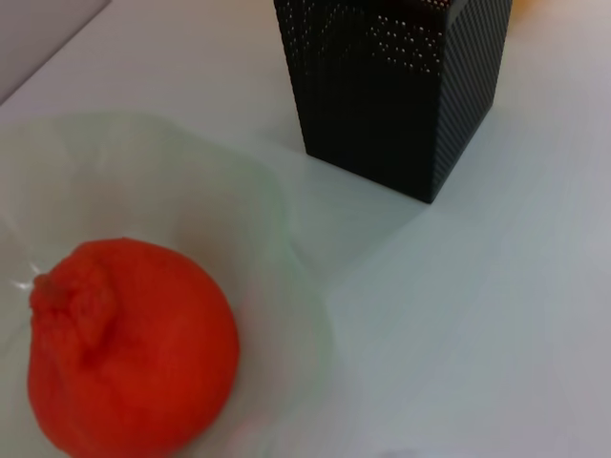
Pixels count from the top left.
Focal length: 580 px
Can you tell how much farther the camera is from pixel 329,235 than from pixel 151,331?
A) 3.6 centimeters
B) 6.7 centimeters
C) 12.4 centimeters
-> B)
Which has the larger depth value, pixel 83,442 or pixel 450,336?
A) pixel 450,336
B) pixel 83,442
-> A)
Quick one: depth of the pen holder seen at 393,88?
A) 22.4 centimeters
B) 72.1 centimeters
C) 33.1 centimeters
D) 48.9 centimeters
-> A)
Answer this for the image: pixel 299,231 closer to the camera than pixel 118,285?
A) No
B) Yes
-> A)
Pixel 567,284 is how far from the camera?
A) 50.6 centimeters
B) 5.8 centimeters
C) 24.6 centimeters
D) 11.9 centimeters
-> C)
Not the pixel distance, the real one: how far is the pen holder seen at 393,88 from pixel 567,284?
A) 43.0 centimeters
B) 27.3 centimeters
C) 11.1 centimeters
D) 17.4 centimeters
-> C)
